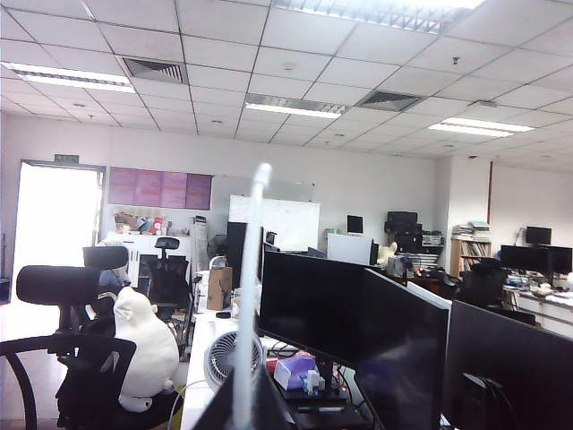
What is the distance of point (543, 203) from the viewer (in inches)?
319.04

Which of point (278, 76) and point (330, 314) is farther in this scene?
point (278, 76)

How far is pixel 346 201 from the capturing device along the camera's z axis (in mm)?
7700

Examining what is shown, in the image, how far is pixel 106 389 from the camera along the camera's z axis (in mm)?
1724

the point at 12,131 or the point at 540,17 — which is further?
the point at 12,131

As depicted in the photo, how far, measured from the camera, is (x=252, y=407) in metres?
0.085

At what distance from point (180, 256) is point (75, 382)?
13.366 ft

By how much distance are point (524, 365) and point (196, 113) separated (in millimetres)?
5348

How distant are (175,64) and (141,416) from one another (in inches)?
120.50

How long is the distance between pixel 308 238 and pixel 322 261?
19.328ft

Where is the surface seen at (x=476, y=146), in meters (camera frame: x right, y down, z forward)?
(2.976, -1.082, 6.580)

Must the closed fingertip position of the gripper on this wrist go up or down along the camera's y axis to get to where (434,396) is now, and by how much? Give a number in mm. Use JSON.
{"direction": "down", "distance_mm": 276}

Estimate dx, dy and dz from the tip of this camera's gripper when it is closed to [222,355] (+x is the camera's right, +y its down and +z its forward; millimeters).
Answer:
(-246, 483, 1407)

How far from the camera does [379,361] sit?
1.044 meters

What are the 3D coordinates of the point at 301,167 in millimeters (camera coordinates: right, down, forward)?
(178, -855, 7587)

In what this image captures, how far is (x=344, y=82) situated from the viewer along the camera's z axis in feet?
13.442

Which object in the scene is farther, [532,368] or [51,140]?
[51,140]

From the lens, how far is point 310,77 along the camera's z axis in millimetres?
3986

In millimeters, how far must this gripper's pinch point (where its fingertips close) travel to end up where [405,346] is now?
852

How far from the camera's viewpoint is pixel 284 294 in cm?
156.7

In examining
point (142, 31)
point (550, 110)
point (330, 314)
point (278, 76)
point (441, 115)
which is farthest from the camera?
point (441, 115)

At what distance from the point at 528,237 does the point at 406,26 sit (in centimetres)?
630.7

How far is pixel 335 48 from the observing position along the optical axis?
334.1 cm

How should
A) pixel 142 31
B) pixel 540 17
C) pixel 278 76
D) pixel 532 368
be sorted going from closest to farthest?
1. pixel 532 368
2. pixel 540 17
3. pixel 142 31
4. pixel 278 76

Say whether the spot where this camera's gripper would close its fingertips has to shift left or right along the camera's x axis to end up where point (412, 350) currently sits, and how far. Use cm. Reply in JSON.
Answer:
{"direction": "right", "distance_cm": 25.3}

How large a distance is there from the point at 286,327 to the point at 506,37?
2710 mm

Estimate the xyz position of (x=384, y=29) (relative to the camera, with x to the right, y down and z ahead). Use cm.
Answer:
(67.6, -134.4, 298.0)
